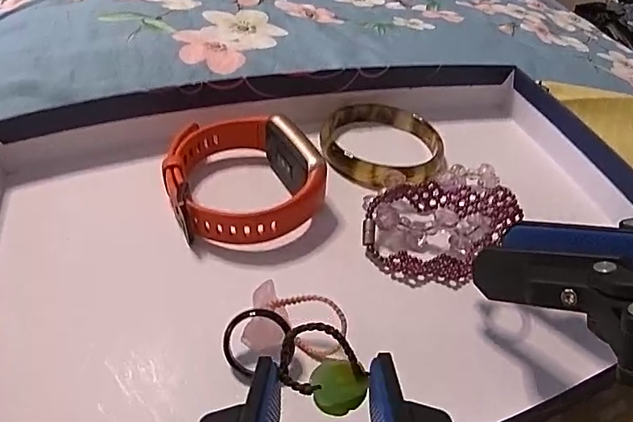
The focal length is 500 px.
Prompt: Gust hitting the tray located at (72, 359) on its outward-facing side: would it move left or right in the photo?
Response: right

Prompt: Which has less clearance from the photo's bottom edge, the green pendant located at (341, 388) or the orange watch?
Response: the green pendant

